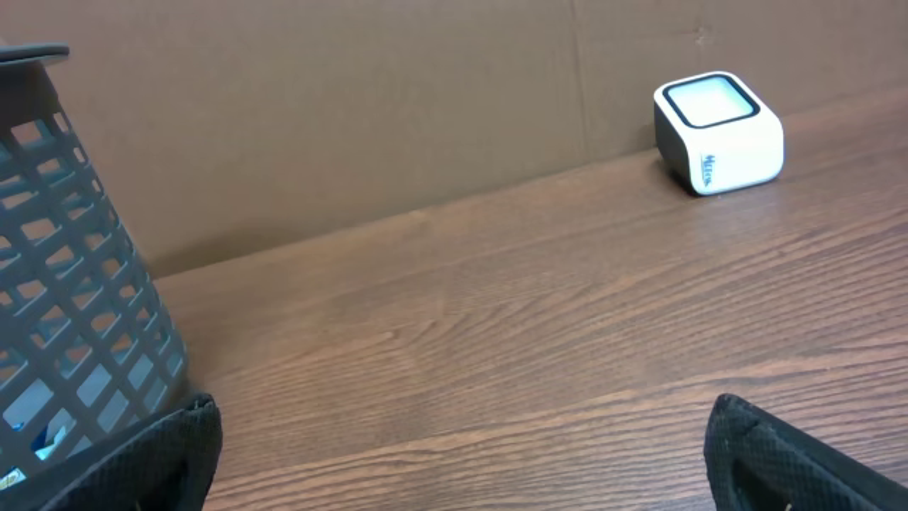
* **the grey basket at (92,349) horizontal side vs hand:** Left
* **the grey basket forward separation from fingertips along the gripper's pointing direction:** 0.170 m
